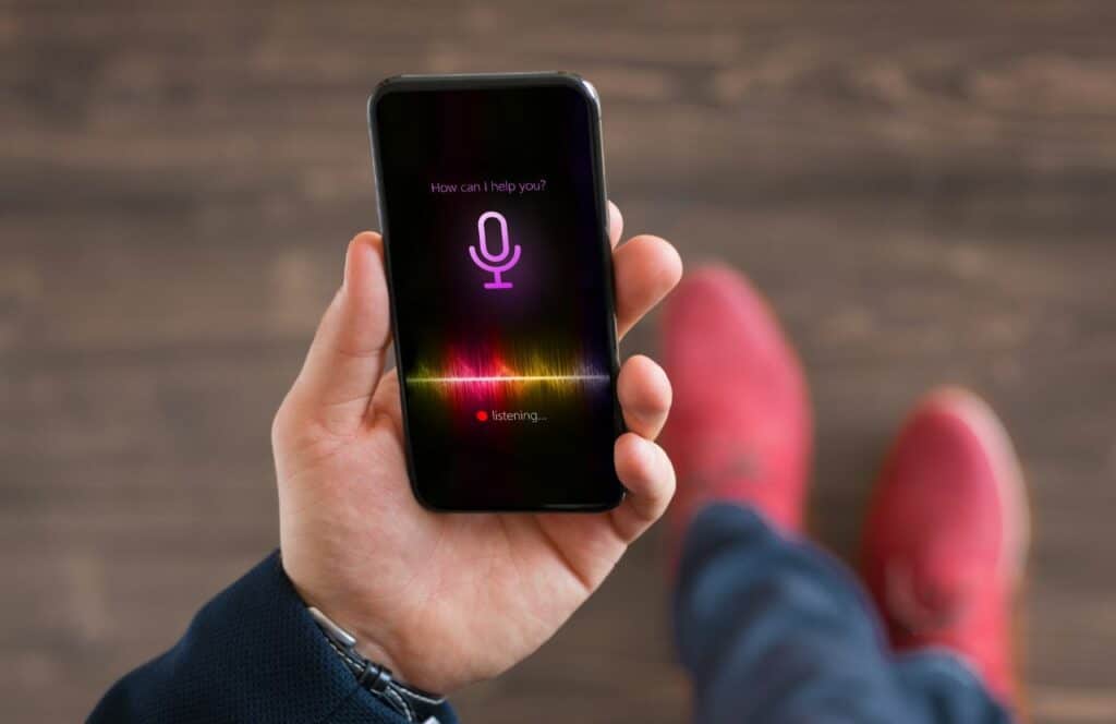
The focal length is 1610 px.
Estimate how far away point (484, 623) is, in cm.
54.3
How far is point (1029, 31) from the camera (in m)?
0.788
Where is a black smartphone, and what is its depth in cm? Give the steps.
Pixel: (499, 287)
Endpoints: (475, 76), (525, 508)
Span in pixels = √((525 - 475)² + (508 - 76)²) = 435 px
Actual span ≈ 14.2 cm
Distance from the camera = focal length · actual span / span in pixels = 1610 · 14.2 / 435 = 52.6 cm
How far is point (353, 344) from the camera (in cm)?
51.3
